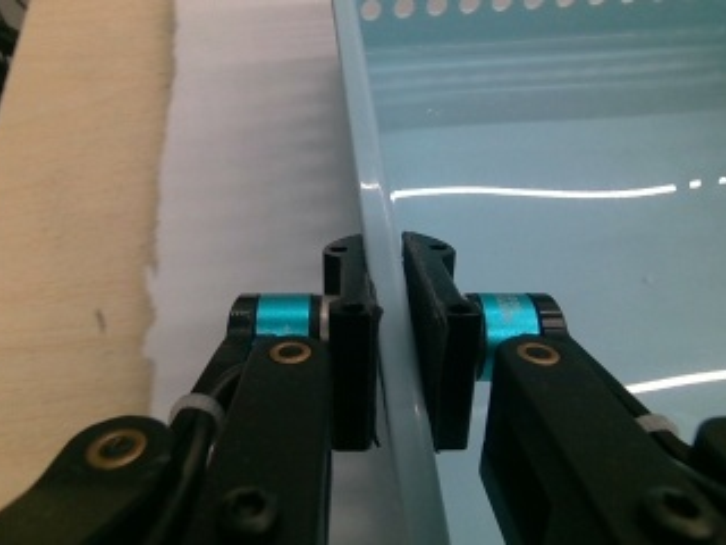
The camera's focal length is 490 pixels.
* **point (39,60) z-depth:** 27.0 centimetres
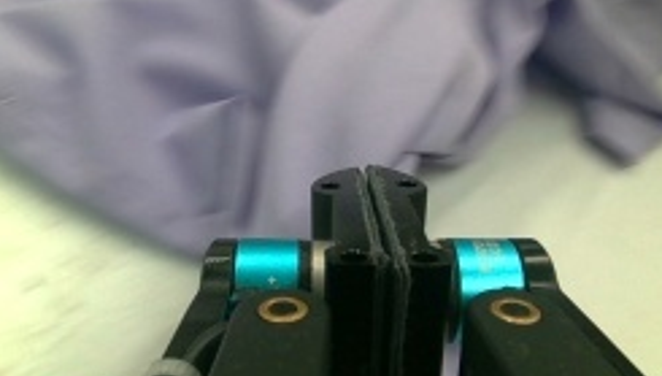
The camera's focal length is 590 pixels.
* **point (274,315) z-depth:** 7.4 centimetres
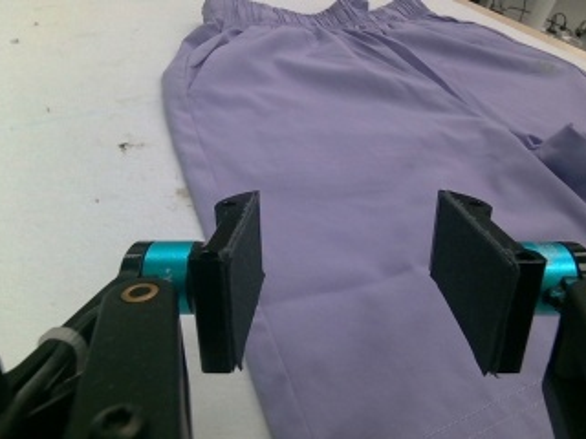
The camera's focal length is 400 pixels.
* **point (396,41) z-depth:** 36.7 centimetres
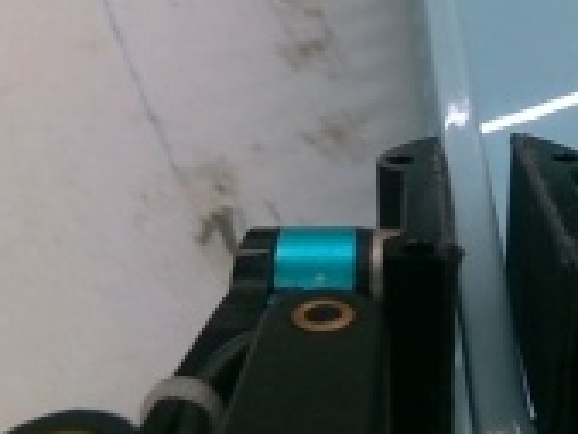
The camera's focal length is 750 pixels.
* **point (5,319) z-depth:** 18.9 centimetres
